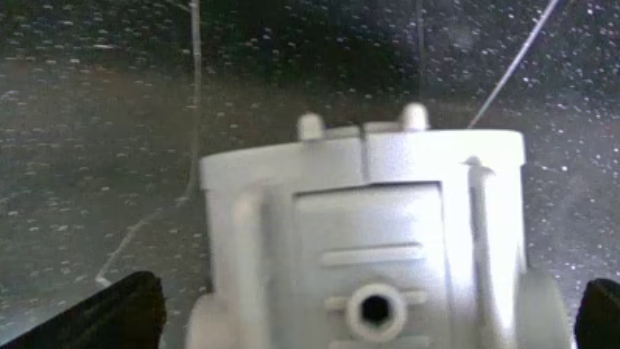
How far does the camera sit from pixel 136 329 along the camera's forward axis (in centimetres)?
8.3

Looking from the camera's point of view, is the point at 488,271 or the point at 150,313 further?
the point at 150,313

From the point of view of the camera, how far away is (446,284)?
69 mm

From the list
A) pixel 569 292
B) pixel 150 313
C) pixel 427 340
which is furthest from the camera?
pixel 569 292

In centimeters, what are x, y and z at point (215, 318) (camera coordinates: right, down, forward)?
(-1.3, 2.0, 7.2)

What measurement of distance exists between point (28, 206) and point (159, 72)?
1.88 inches

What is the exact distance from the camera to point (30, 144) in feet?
0.438

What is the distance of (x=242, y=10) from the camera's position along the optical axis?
0.129 metres

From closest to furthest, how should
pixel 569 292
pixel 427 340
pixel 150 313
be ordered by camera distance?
pixel 427 340 < pixel 150 313 < pixel 569 292

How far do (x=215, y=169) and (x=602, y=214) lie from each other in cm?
9.6

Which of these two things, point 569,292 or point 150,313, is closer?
point 150,313

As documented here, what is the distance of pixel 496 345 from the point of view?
2.61 inches

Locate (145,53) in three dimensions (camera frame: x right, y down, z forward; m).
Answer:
(-0.042, -0.031, 0.131)

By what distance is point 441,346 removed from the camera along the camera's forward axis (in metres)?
0.068

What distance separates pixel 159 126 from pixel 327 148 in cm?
7.1

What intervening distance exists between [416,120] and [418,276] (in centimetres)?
2.7

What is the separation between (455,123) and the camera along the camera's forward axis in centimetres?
12.3

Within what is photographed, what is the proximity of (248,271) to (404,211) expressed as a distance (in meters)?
0.023

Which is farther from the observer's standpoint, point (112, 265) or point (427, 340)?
point (112, 265)

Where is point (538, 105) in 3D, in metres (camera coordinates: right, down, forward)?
(0.057, -0.017, 0.121)

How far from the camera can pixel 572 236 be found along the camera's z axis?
0.393 feet

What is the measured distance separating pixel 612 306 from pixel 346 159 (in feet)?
0.164

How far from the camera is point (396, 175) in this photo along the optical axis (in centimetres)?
7.0
